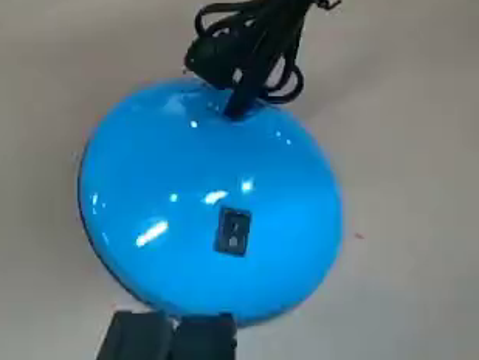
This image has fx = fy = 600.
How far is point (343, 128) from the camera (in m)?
0.370
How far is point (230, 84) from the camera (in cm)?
30.4
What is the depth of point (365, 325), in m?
0.303
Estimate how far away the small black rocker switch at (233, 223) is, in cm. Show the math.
True size ≈ 2.0 cm
Opposite edges: (230, 253), (235, 208)
Apparent size = sqrt((235 - 230)^2 + (253 - 208)^2) = 45 px
Depth = focal length * true size / apparent size = 600 * 2.0 / 45 = 26.7 cm
